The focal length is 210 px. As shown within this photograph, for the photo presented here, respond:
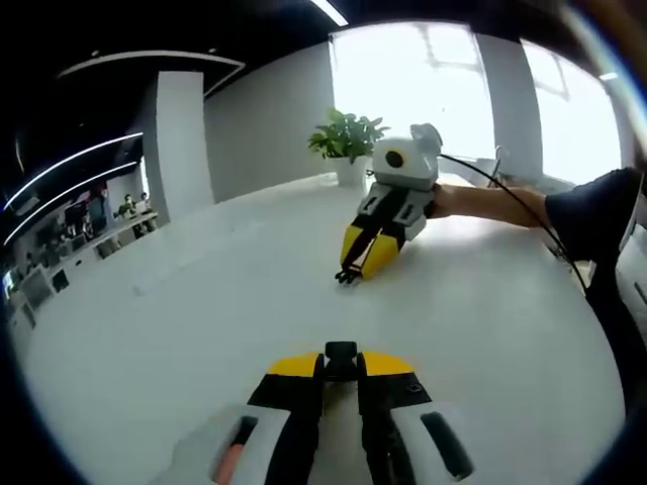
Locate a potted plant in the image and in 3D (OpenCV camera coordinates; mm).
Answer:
[347, 136], at (57, -484, 793)

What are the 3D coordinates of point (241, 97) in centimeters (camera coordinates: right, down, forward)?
(-135.3, -230.9, 232.8)

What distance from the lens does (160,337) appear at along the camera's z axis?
5.97 inches

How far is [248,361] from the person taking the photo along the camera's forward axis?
13.9 centimetres

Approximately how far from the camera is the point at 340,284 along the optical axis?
0.227 meters

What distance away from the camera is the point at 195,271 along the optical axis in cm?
27.5

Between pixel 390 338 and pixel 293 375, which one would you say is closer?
pixel 293 375

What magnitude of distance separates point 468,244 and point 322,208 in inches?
13.83

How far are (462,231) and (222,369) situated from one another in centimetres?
39.8

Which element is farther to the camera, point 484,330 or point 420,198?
point 420,198

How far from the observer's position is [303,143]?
96.60 inches

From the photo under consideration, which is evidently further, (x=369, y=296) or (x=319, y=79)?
(x=319, y=79)

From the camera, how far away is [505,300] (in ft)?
0.545

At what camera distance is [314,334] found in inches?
6.46

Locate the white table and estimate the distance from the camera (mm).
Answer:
(202, 334), 162 mm

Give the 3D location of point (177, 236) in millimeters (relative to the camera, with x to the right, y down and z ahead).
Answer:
(-411, -47, 460)

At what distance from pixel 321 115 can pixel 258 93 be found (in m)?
1.072

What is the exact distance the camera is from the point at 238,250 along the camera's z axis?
0.335 meters

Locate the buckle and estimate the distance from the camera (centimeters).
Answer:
(341, 353), 12.3 centimeters

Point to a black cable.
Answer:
(513,195)

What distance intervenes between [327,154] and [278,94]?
7.329 ft
